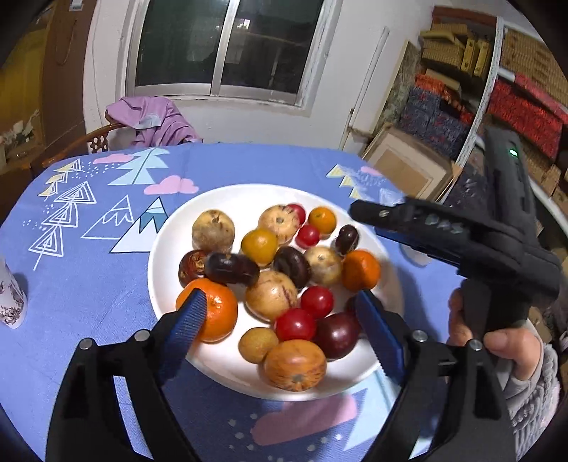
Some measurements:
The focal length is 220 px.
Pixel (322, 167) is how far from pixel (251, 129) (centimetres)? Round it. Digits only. 90
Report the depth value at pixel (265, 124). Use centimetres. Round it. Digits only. 119
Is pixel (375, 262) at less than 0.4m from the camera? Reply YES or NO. YES
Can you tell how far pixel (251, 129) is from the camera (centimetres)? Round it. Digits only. 119
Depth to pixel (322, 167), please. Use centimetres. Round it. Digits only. 47
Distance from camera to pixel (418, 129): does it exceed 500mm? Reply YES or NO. YES
